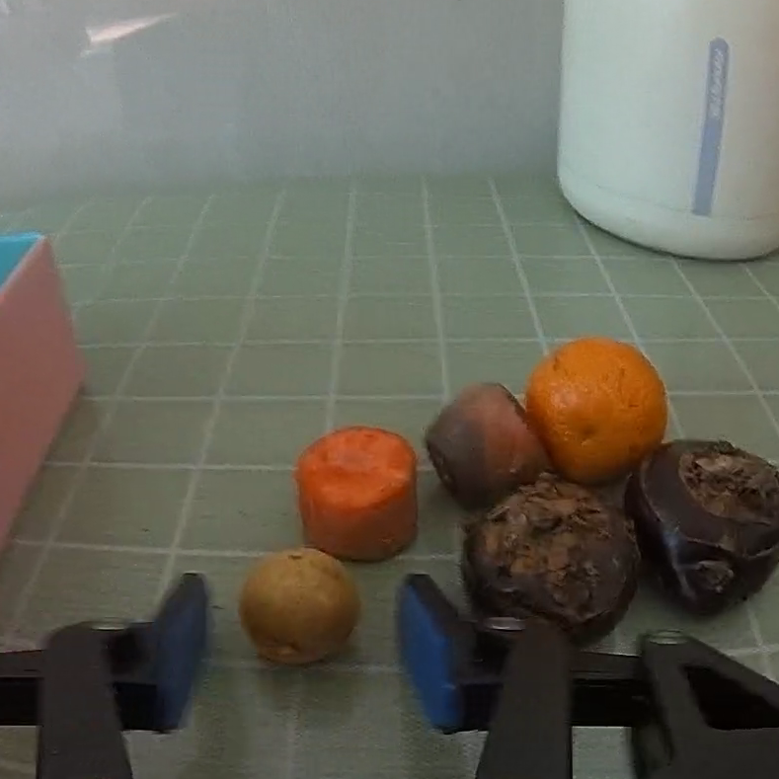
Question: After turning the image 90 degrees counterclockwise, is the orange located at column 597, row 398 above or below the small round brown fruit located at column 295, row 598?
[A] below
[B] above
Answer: [B] above

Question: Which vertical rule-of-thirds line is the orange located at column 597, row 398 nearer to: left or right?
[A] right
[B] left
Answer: [A] right

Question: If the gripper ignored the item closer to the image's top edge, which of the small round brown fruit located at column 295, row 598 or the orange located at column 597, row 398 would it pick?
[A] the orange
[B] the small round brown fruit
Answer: [B] the small round brown fruit

